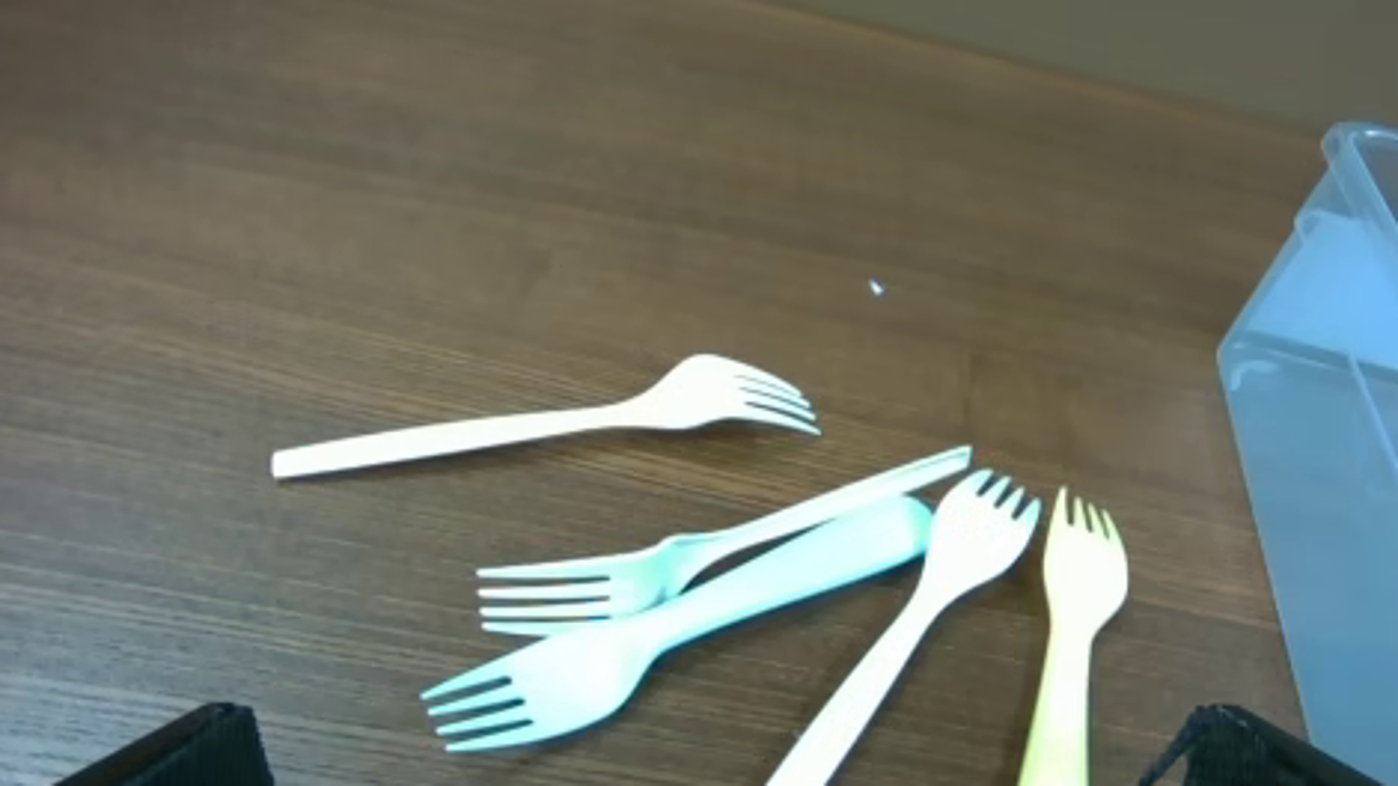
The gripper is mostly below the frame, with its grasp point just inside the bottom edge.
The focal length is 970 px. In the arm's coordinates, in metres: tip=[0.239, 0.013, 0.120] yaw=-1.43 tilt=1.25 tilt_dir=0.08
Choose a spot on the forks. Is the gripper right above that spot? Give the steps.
Forks: pixel (712, 593)
Where the gripper would land: below the image
Gap right in the image: about 0.019 m
Gap up in the image: about 0.106 m
Image right, in the arm's axes = (cos(yaw), sin(yaw)) = (cos(-1.43), sin(-1.43)) = (0.140, -0.990)
Image up, in the arm's axes = (-sin(yaw), cos(yaw)) = (0.990, 0.140)
Move = gap right * image right + gap up * image up = 0.019 * (0.140, -0.990) + 0.106 * (0.990, 0.140) = (0.108, -0.004) m
New position = tip + move = (0.239, 0.013) + (0.108, -0.004) = (0.347, 0.009) m
Distance to move = sqrt(0.108^2 + (-0.004)^2) = 0.108 m
Lined up (within 0.02 m)? 0.108 >= 0.02, so no
